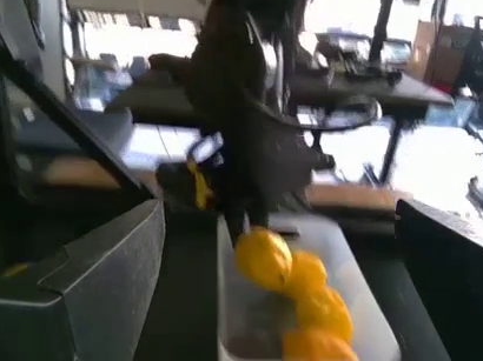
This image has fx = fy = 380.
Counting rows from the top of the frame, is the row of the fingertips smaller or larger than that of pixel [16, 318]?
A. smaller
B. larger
A
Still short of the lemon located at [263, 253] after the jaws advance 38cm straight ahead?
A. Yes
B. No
B
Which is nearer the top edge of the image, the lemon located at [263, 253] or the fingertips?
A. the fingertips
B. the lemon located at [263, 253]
A
